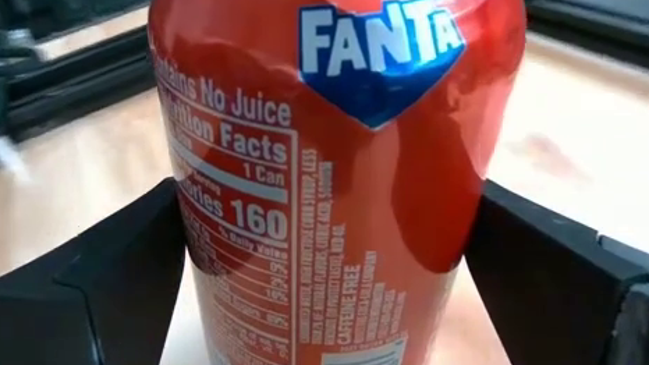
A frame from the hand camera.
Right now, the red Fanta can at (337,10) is 61mm from the gripper tips.
